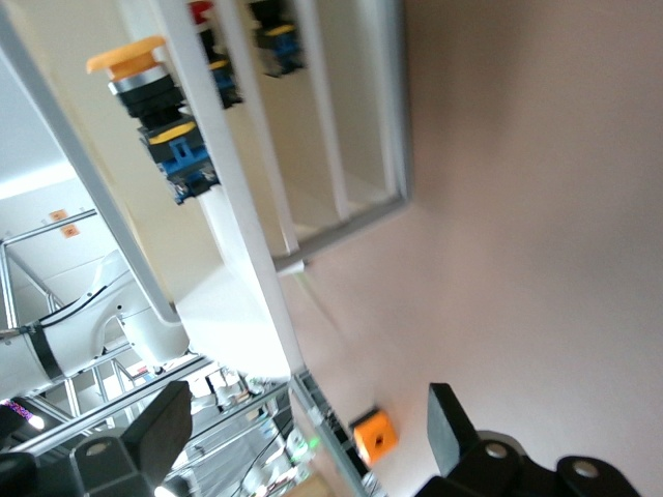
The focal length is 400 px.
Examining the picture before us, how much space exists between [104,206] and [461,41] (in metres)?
0.30

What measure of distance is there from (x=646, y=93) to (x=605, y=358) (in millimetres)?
201

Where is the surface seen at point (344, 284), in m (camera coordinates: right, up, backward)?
(0.018, -0.059, -0.755)

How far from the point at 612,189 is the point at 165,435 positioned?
28.5 centimetres

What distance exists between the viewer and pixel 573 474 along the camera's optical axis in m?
0.09

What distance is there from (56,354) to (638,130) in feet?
2.49

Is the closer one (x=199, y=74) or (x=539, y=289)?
(x=199, y=74)

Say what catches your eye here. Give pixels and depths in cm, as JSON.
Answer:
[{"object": "block", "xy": [374, 435], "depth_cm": 87.3}, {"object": "button", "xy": [136, 78], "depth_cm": 22.0}]

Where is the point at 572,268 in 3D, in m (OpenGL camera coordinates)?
(0.184, -0.012, -0.308)

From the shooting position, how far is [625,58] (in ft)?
0.73

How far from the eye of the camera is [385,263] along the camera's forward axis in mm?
576

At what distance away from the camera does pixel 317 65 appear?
341 mm

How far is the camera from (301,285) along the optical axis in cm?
103.6

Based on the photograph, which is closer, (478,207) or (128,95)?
(128,95)

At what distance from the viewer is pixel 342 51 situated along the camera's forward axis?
0.40 meters

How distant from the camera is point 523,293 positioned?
36.3cm

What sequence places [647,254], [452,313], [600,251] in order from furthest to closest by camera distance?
[452,313], [600,251], [647,254]

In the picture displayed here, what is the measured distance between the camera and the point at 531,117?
285mm
